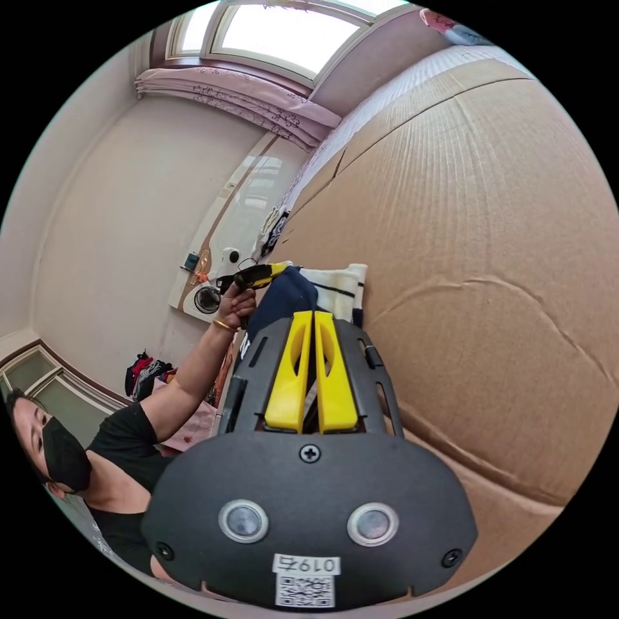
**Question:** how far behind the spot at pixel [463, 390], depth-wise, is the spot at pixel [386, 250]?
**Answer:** approximately 31.0 cm

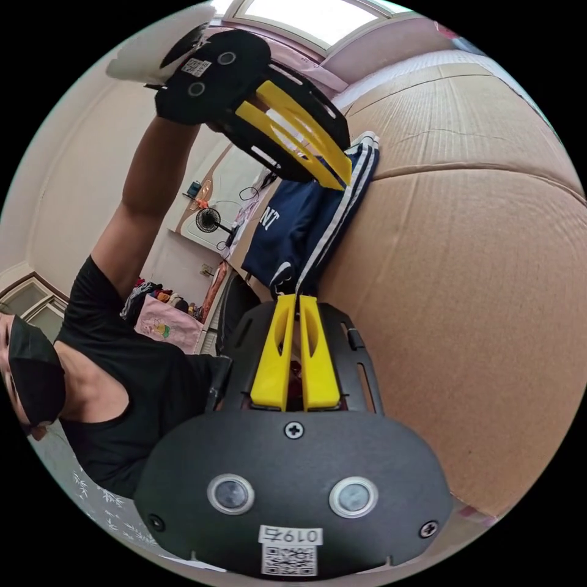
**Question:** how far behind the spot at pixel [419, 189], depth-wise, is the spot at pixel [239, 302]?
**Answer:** approximately 168.6 cm

